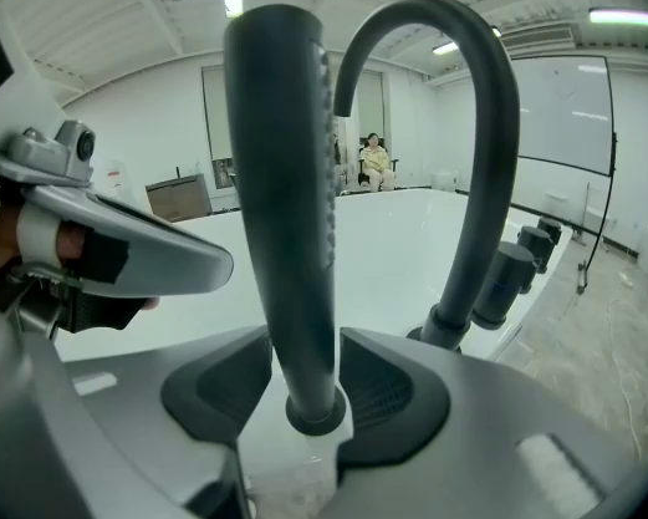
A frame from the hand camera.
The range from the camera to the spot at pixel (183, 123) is 1938 millimeters.
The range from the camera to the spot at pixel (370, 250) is 842 millimeters.
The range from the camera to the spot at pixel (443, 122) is 3027 millimeters.
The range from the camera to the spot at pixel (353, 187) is 3239 millimeters.
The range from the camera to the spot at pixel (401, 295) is 835 millimeters.
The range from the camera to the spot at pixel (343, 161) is 3283 millimeters.
